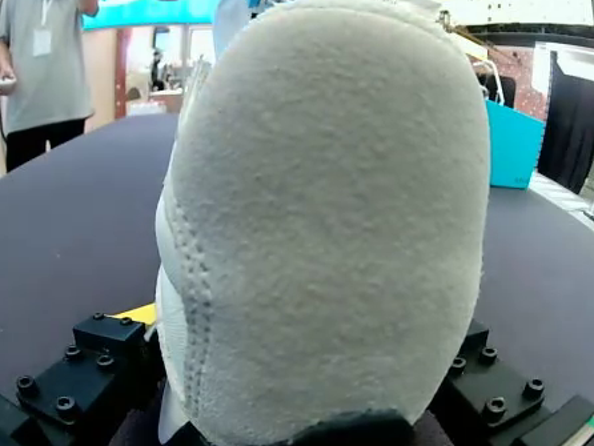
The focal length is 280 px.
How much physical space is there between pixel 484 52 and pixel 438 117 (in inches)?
271.68

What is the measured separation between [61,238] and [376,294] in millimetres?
231

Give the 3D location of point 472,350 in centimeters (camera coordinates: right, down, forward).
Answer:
(5.3, 3.9, 6.6)

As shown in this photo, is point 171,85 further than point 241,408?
Yes

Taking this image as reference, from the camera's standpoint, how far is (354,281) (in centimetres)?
4.5

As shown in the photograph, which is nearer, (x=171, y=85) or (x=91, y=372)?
(x=91, y=372)

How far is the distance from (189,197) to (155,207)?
0.694 ft

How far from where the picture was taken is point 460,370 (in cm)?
5.8

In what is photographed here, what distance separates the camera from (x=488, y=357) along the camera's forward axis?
0.195 feet

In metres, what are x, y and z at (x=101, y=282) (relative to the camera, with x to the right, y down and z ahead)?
(-0.117, 0.039, 0.138)

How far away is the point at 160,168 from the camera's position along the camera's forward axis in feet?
1.05

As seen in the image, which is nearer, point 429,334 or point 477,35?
point 429,334

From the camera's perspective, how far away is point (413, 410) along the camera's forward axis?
0.05 metres

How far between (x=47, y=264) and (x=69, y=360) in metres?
0.14

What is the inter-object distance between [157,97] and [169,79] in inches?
72.79

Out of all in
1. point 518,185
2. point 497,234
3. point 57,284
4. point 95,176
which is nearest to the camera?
point 57,284

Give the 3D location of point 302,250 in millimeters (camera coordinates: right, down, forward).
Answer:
(1, 5, 45)

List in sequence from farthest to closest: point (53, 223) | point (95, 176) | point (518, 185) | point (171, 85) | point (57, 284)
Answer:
point (171, 85) → point (518, 185) → point (95, 176) → point (53, 223) → point (57, 284)

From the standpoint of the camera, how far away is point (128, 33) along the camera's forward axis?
3.02 m

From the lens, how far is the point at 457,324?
0.05m

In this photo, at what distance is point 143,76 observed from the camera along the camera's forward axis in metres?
3.44

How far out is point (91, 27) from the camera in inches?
33.66

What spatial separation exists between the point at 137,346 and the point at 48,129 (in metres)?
1.08
